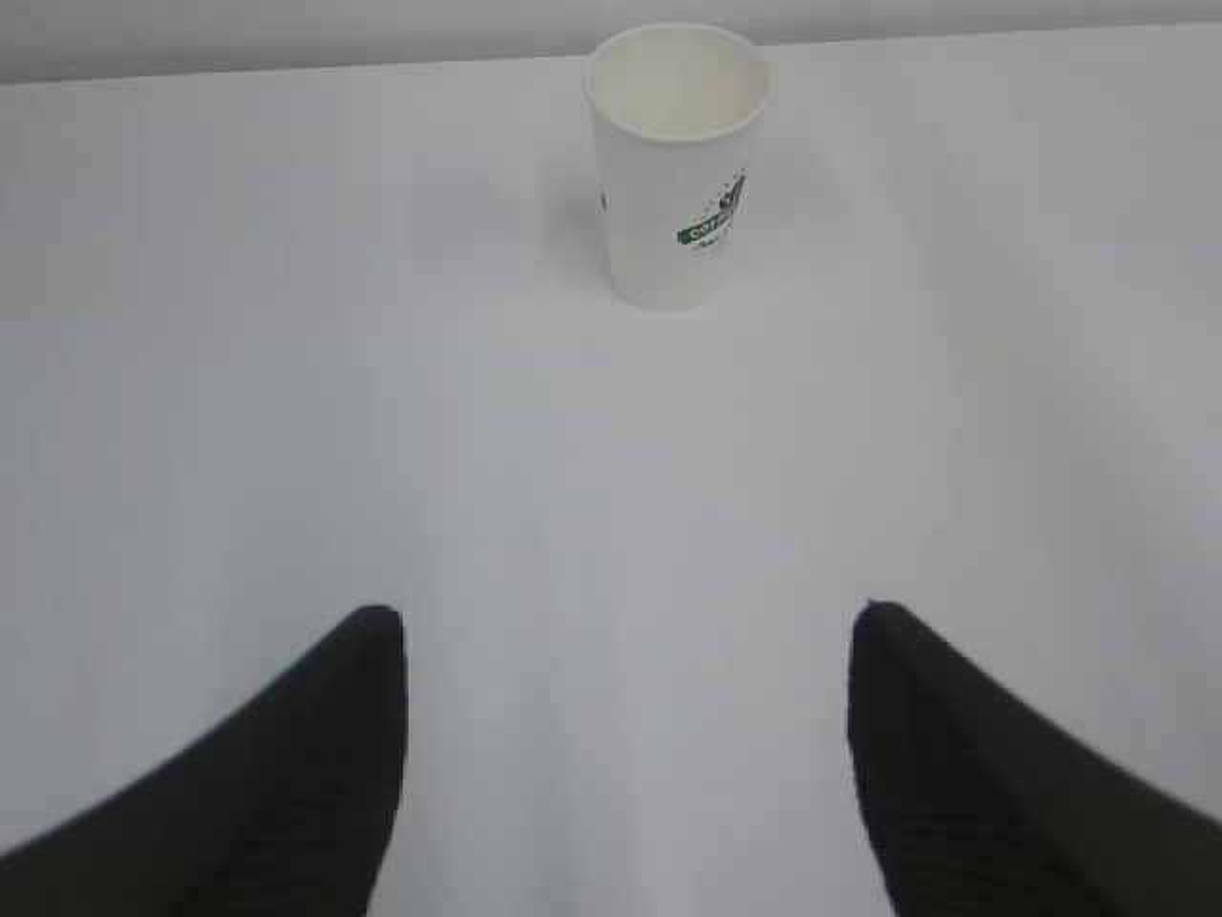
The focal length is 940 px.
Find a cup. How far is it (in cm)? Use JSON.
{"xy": [678, 163], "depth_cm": 39.8}
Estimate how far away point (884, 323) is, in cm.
48.3
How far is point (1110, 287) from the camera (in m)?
0.498
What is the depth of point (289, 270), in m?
0.500
